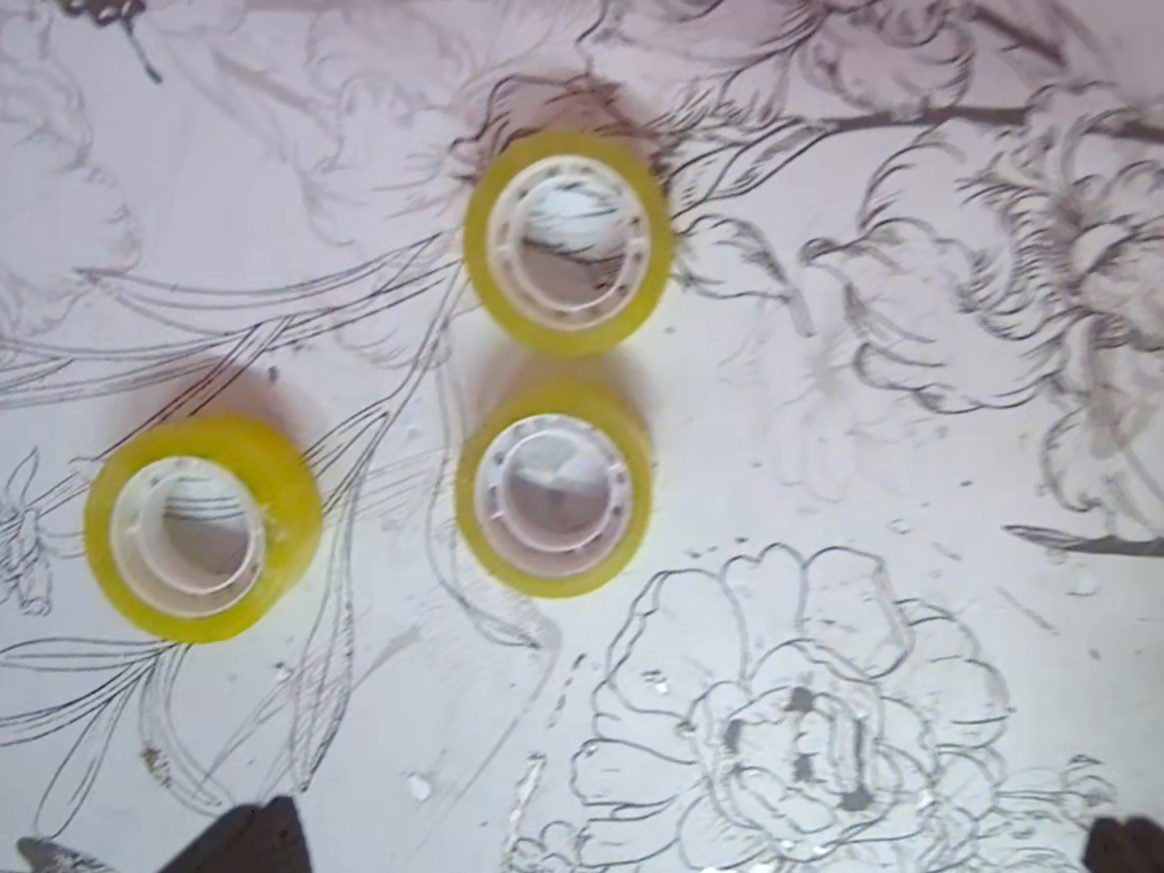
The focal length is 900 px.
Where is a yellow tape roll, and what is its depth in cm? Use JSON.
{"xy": [205, 515], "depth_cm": 22.1}
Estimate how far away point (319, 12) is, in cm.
20.7
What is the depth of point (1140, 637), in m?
0.223
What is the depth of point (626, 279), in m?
0.200
